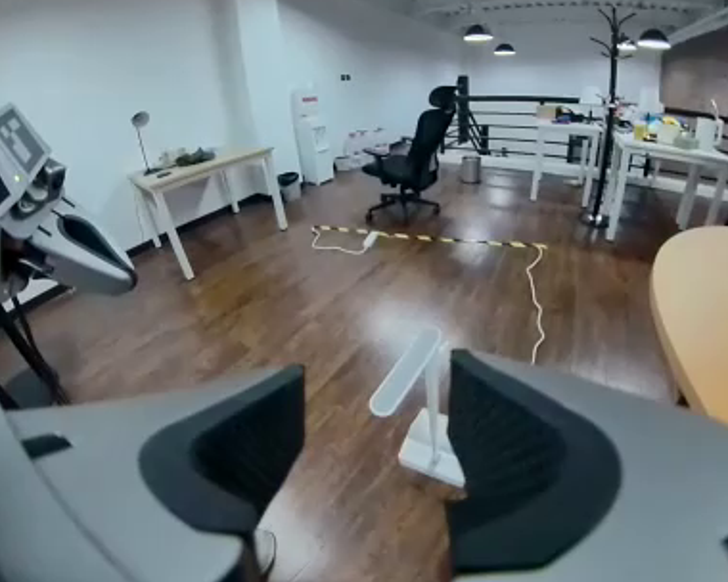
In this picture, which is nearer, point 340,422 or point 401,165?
point 340,422

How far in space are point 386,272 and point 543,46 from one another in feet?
20.11

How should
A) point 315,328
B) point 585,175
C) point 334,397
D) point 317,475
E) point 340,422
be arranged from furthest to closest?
point 585,175 > point 315,328 > point 334,397 > point 340,422 > point 317,475

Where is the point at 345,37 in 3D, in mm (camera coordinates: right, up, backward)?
(-307, 3453, -2984)

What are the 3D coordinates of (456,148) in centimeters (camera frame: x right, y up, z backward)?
(133.1, 198.0, -360.2)

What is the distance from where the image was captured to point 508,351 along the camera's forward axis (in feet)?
4.04

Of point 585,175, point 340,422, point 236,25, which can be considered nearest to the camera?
point 340,422

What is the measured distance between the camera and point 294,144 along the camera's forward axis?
296.5cm

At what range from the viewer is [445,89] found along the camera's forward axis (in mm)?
1528

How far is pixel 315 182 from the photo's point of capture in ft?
10.83

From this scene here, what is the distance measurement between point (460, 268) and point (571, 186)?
197.8 cm

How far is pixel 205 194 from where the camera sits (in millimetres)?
2649

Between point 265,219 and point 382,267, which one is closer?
point 382,267

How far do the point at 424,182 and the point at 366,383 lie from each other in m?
1.52

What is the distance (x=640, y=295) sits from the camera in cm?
126.1

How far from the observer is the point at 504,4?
348.0 centimetres

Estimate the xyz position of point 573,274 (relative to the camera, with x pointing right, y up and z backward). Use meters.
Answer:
(1.249, 0.038, -1.505)

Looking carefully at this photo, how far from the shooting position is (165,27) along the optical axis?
1.60m

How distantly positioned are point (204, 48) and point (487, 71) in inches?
223.61

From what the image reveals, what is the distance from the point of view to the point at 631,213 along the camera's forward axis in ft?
6.24

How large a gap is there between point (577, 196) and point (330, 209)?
2.44m

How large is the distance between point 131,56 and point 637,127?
13.040ft

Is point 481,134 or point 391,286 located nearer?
point 391,286
